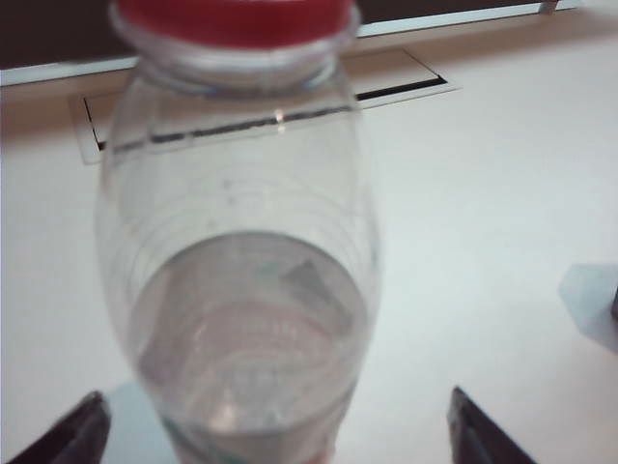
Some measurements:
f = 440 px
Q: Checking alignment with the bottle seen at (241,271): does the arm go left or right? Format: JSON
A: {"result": "left"}
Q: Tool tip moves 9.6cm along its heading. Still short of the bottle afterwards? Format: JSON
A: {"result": true}
